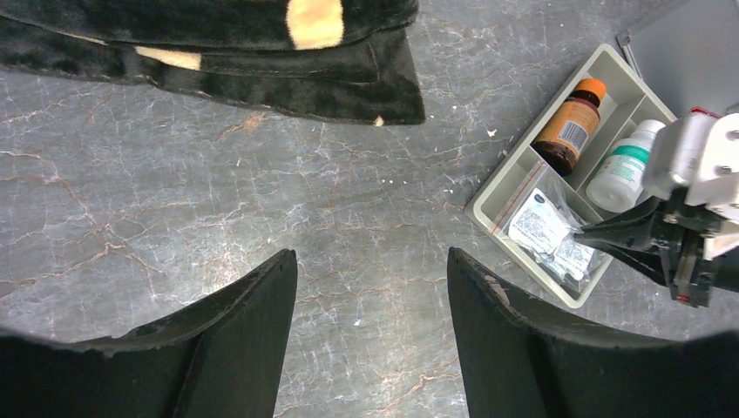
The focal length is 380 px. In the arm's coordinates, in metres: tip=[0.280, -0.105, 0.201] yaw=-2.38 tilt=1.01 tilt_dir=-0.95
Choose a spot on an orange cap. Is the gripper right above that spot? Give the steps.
Orange cap: pixel (591, 84)
Going straight down, the gripper lands at: (325, 255)
Error right in the picture ~ 0.254 m
Error up in the picture ~ 0.165 m
Picture right, in the arm's axes = (cos(yaw), sin(yaw)) = (cos(-2.38), sin(-2.38)) = (-0.724, -0.690)
Picture up, in the arm's axes = (-sin(yaw), cos(yaw)) = (0.690, -0.724)
Move = error right * picture right + error up * picture up = 0.254 * (-0.724, -0.690) + 0.165 * (0.690, -0.724) = (-0.070, -0.295) m
New position = tip + move = (0.280, -0.105) + (-0.070, -0.295) = (0.210, -0.400) m
Distance to move = sqrt((-0.070)**2 + (-0.295)**2) = 0.303 m
Lined up (within 0.02 m)? 0.303 >= 0.02, so no
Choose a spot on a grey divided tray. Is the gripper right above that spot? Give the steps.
Grey divided tray: pixel (632, 104)
Going straight down, the gripper lands at: (325, 255)
Error right in the picture ~ 0.319 m
Error up in the picture ~ 0.156 m
Picture right, in the arm's axes = (cos(yaw), sin(yaw)) = (cos(-2.38), sin(-2.38)) = (-0.724, -0.690)
Picture up, in the arm's axes = (-sin(yaw), cos(yaw)) = (0.690, -0.724)
Move = error right * picture right + error up * picture up = 0.319 * (-0.724, -0.690) + 0.156 * (0.690, -0.724) = (-0.123, -0.333) m
New position = tip + move = (0.280, -0.105) + (-0.123, -0.333) = (0.157, -0.438) m
Distance to move = sqrt((-0.123)**2 + (-0.333)**2) = 0.355 m
Lined up (within 0.02 m)? 0.355 >= 0.02, so no
